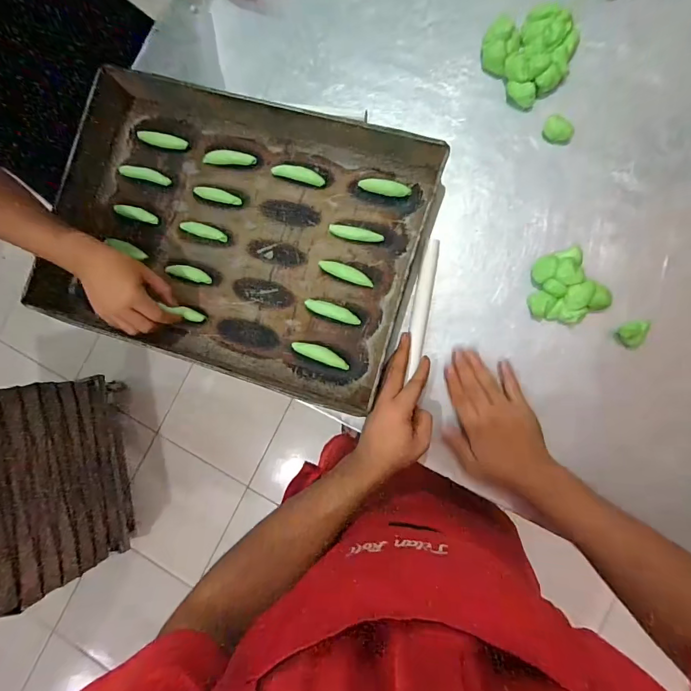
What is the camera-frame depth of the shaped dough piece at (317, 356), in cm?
54.8
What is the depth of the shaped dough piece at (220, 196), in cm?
59.1
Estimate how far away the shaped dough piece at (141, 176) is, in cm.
60.5
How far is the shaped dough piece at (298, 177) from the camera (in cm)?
58.1
